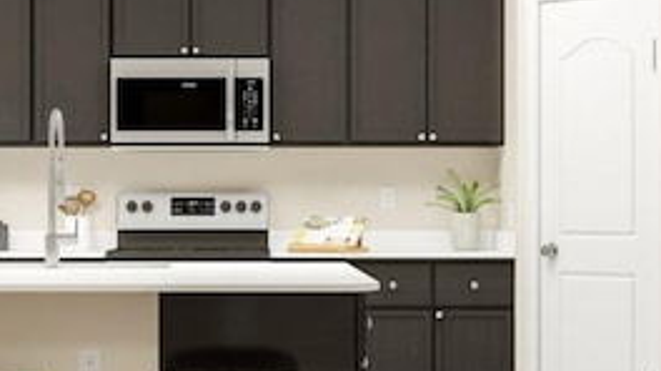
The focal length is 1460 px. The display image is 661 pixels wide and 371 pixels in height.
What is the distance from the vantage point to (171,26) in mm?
6766

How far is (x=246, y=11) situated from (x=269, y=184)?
871 millimetres

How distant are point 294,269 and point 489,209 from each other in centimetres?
275

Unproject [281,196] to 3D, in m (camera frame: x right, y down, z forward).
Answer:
(-0.24, 0.06, 7.11)

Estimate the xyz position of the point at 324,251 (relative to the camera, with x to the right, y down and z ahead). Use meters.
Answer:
(-0.03, 0.31, 6.77)

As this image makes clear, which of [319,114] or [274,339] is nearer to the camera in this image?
[274,339]

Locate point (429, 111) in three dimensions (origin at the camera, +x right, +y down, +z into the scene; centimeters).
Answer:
(46, -34, 686)

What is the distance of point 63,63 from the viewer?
22.2 feet

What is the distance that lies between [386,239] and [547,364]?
1091 millimetres

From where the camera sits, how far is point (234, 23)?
267 inches

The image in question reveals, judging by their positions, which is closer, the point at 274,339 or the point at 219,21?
the point at 274,339

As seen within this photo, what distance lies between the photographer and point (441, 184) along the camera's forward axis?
7150 millimetres

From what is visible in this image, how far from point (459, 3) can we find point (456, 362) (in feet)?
5.48

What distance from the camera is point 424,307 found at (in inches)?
258

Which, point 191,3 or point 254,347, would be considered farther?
point 191,3

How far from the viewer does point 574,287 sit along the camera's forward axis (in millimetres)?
6355

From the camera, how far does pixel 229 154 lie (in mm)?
7086

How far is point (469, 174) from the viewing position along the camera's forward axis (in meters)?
7.15

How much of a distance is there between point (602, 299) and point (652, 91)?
2.96ft

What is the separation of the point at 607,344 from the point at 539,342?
32cm

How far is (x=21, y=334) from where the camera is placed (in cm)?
408
